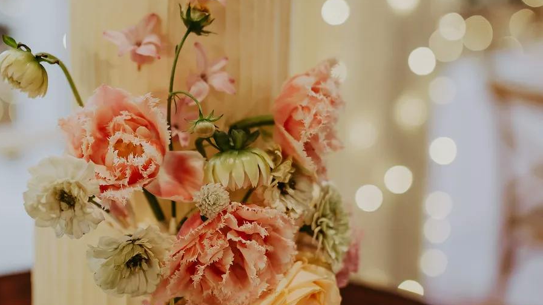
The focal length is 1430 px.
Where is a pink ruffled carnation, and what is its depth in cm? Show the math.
Pixel: (227, 257)
Edge pixels: (156, 293), (293, 225)
Size in pixels = √((293 - 156)² + (293 - 225)²) = 153 px
Actual size ≈ 9.1 cm
Depth = focal length × actual size / size in pixels = 1430 × 9.1 / 153 = 85.1 cm
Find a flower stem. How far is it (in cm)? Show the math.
Pixel: (169, 101)
Edge pixels: (172, 219), (188, 27)
Size in pixels = √((188 - 172)² + (219 - 27)²) = 193 px
Actual size ≈ 12.2 cm
Depth = focal length × actual size / size in pixels = 1430 × 12.2 / 193 = 90.4 cm
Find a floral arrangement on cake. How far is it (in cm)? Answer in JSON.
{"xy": [177, 143], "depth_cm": 88.6}
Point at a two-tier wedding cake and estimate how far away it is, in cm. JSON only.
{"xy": [183, 184], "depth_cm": 86.3}
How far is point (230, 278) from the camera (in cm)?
85.2
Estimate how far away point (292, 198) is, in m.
0.890
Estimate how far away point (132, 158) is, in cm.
83.0
